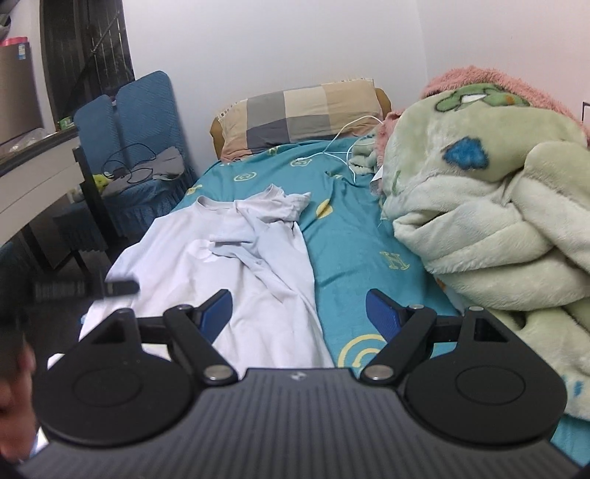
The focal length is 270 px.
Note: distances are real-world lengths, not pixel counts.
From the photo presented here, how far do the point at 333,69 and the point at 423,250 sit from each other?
1.195 meters

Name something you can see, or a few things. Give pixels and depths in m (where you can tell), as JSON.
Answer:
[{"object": "white cable", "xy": [347, 153]}, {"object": "heaped green fleece blanket", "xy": [479, 206], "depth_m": 0.232}, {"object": "teal bed sheet", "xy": [350, 228], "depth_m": 0.519}, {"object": "pale white T-shirt", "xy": [258, 280], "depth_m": 0.396}, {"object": "checked pillow", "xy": [302, 114], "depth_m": 1.050}]

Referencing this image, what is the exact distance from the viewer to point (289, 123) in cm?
104.5

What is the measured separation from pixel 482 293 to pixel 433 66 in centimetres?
129.2

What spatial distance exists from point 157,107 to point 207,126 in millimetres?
321

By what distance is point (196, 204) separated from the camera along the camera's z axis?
67.5 cm

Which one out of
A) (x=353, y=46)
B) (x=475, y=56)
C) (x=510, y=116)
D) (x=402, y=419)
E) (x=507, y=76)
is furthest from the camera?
(x=353, y=46)

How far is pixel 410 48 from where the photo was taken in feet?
3.553

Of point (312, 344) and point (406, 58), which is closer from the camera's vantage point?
point (312, 344)

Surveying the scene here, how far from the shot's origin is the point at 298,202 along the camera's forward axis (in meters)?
0.554

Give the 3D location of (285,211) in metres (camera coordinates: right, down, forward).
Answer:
(-0.027, -0.034, 0.525)

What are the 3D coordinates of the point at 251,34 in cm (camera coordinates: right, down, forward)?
(-23.9, -96.0, 108.8)

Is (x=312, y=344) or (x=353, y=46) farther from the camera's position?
(x=353, y=46)

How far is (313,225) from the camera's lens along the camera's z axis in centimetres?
53.5

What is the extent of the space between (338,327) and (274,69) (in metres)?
1.258

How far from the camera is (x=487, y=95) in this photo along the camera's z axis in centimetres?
32.6

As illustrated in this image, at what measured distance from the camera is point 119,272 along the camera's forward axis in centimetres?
48.4

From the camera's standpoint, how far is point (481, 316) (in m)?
0.076
